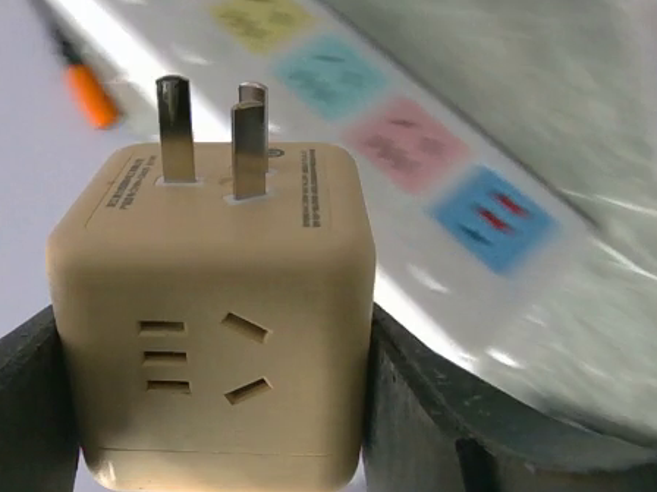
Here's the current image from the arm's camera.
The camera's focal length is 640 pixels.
Q1. Which is farther away in this picture, the spot at (647,245) or the spot at (308,276)?
A1. The spot at (647,245)

Q2. Distance from camera: which is greater, the spot at (250,22) or the spot at (656,447)?
A2. The spot at (656,447)

Q3. How far is the spot at (44,16) from where the picture was taken?
A3. About 56.7 cm

Q4. Using depth, how far is the spot at (225,406) from the spot at (308,276)?
A4. About 3.0 cm

Q5. Need depth of the spot at (106,215) from the camera.
A5. About 10.9 cm

Q6. Estimate how far from the lens the spot at (225,406) is.
A6. About 11.3 cm

